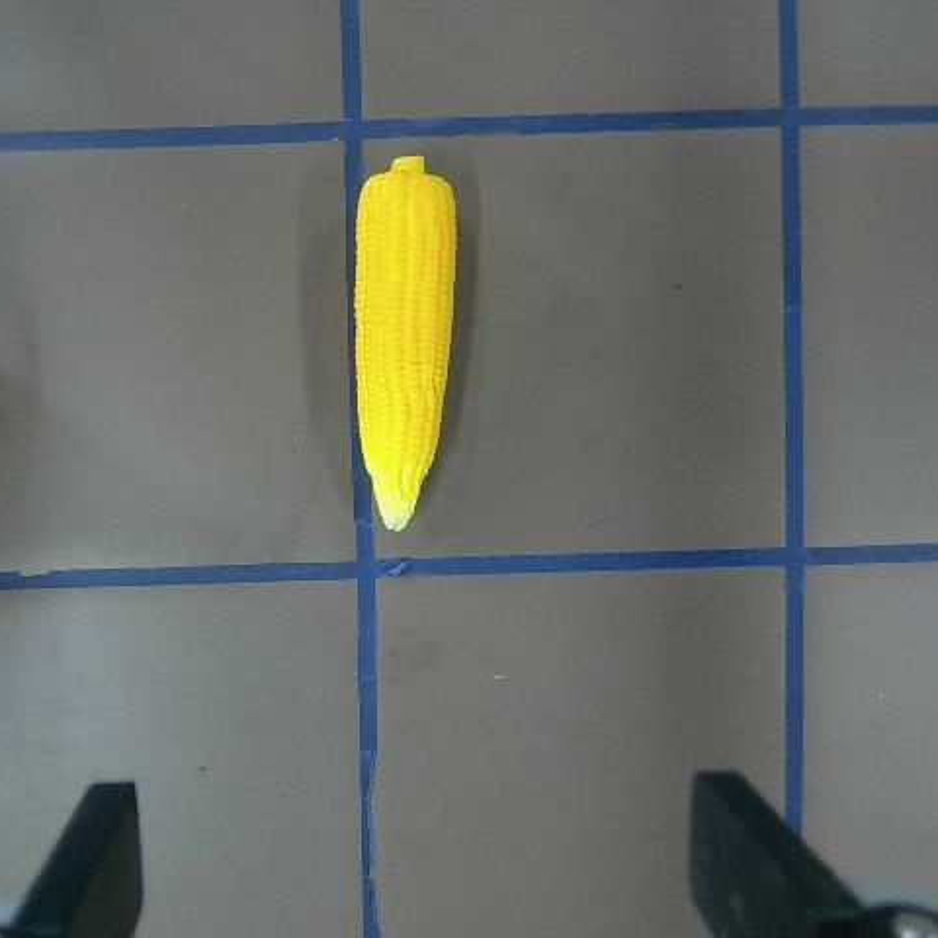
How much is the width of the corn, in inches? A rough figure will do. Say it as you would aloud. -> two inches
